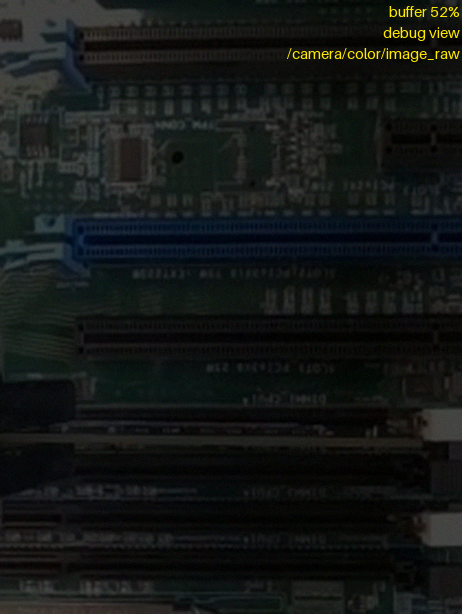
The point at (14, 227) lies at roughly 19.9 cm from the camera.
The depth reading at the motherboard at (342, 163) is 19.1 cm.
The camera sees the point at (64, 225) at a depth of 18.4 cm.
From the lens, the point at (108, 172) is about 19.7 cm away.
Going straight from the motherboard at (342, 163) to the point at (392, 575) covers 8.9 cm.
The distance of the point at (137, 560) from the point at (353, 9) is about 12.9 cm.
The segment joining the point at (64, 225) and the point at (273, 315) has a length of 4.7 cm.
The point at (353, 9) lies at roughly 19.3 cm from the camera.
